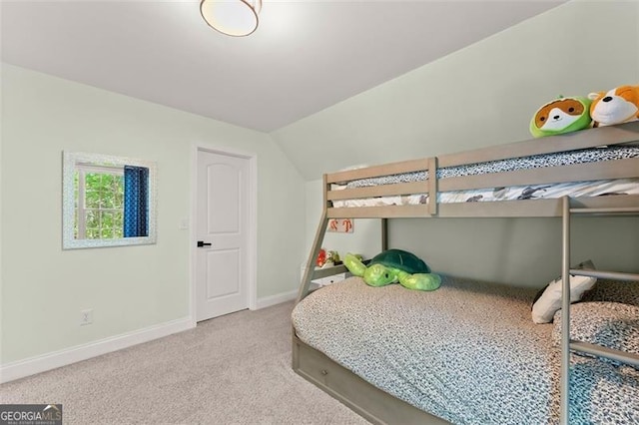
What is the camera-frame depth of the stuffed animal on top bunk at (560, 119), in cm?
119.8
